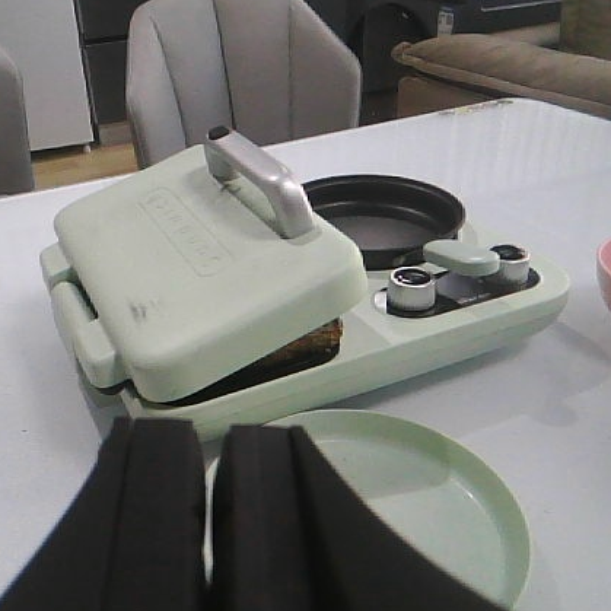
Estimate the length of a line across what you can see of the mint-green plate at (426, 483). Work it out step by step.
Actual size ≈ 14.8 cm
Edges: (339, 410), (527, 571)
Apparent size = √((527 - 339)² + (571 - 410)²) = 248 px
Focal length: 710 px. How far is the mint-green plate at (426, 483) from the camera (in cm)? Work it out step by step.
Distance = focal length × actual size / apparent size = 710 × 14.8 / 248 = 42.4 cm
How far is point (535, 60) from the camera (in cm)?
164.4
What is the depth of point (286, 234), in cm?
47.1
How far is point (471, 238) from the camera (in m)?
0.610
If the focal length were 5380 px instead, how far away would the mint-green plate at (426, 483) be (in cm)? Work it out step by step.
Distance = focal length × actual size / apparent size = 5380 × 14.8 / 248 = 321.1 cm
